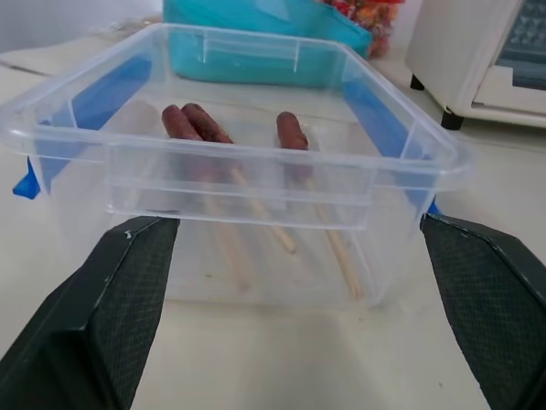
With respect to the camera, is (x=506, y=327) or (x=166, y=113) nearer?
(x=506, y=327)

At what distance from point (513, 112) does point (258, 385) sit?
314 millimetres

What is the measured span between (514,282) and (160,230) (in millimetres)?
75

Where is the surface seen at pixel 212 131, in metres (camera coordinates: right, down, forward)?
(-0.039, -0.047, 0.232)

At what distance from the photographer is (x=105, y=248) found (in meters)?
0.07

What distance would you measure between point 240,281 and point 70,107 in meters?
0.10

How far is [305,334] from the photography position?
0.500 ft

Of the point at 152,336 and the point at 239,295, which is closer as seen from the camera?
the point at 152,336

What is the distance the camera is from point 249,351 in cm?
14.3

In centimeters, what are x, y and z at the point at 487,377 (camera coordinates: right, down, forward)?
(4.2, 3.4, 7.0)

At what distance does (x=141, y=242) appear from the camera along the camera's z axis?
0.07 metres

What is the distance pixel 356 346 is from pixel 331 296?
0.075 ft

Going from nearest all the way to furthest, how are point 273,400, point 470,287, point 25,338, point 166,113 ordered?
point 25,338 < point 470,287 < point 273,400 < point 166,113

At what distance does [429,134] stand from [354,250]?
0.07 m

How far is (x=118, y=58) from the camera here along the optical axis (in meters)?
0.19

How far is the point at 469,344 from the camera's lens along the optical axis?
76 millimetres

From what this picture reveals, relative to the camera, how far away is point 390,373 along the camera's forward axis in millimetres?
138

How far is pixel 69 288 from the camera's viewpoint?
61 mm

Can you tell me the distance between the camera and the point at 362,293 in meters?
0.16

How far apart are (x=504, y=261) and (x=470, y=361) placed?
0.02 meters

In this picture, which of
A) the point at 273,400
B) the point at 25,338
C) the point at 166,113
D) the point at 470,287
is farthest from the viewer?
the point at 166,113

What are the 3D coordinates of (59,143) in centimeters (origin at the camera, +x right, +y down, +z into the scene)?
(-6.1, -1.8, 10.4)

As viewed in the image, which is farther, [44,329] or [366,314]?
[366,314]
